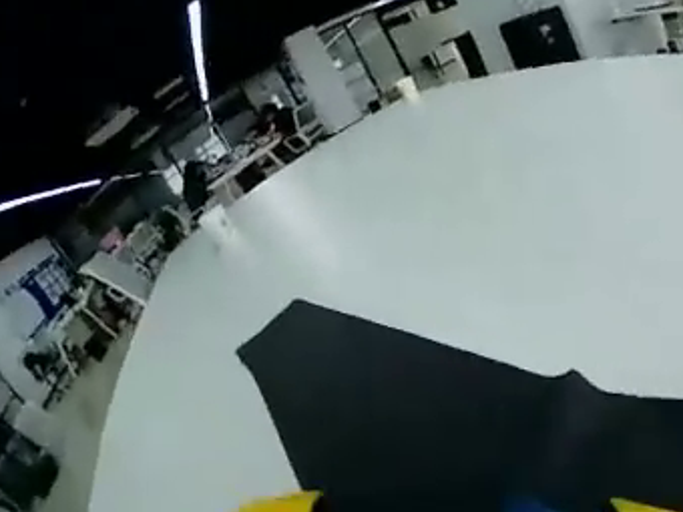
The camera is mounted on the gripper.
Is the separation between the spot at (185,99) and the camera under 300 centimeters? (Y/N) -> N.
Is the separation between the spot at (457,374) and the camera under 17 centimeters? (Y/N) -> N.
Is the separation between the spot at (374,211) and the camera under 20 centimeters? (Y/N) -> N.
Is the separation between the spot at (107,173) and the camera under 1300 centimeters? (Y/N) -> Y.
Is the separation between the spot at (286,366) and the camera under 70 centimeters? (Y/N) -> Y.
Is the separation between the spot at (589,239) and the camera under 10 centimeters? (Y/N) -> N.
